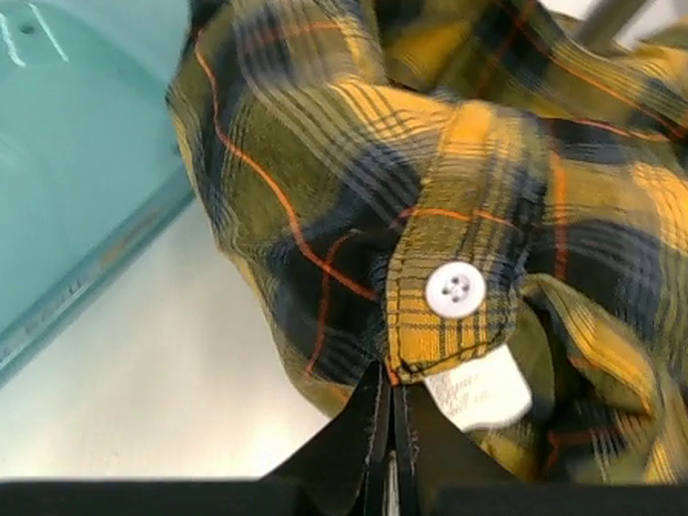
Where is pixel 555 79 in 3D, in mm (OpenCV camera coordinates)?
(131, -111, 369)

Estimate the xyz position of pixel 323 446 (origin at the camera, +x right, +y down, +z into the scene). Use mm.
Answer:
(-3, 29, 91)

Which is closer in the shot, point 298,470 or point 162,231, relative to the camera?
point 298,470

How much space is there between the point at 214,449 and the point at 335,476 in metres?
0.29

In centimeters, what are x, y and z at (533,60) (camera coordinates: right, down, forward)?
(11.9, -12.3, 37.3)

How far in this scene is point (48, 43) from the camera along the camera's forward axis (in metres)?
0.43

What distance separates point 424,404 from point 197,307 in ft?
0.94

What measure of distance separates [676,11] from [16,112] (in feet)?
1.80

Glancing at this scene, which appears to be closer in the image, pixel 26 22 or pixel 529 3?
pixel 529 3

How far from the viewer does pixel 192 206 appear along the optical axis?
1.321 feet

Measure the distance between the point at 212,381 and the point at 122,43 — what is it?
0.784ft

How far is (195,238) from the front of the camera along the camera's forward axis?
0.40 metres

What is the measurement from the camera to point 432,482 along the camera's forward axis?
0.247 ft

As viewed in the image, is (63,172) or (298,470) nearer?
(298,470)

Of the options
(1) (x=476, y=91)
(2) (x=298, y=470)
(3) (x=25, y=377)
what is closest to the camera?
(2) (x=298, y=470)

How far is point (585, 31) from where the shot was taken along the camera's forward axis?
1.140 ft

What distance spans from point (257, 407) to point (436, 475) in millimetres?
295

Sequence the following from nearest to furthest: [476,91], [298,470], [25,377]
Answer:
[298,470] → [25,377] → [476,91]

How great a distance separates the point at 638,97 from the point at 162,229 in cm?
30.3

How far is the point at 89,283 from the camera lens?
0.30 metres

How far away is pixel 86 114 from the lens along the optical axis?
0.42 m

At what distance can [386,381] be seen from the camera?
12.8 cm

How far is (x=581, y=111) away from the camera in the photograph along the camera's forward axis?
1.224 feet
